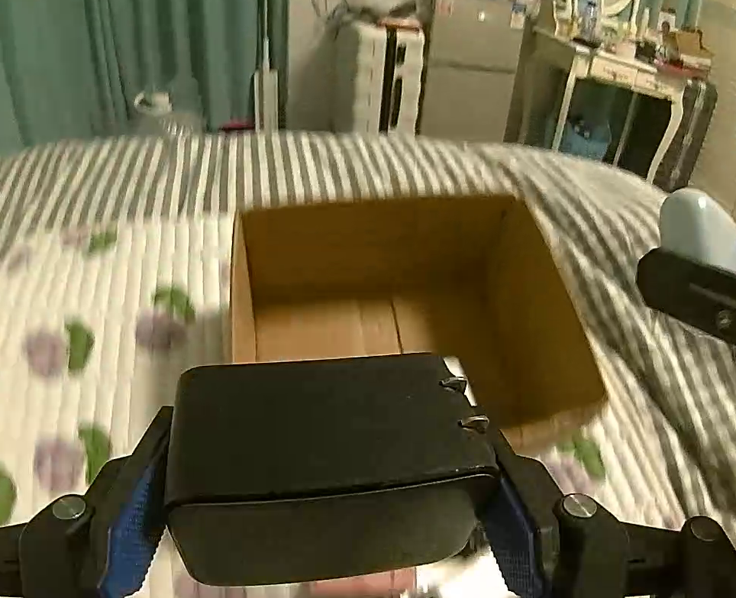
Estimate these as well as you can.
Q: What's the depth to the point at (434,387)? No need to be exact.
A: Approximately 4 in.
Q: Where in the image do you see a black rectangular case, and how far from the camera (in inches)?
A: (321,448), 3 in
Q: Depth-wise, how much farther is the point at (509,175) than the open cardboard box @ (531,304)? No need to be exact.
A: Approximately 9 in.
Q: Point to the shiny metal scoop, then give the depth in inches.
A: I can't see the shiny metal scoop here.
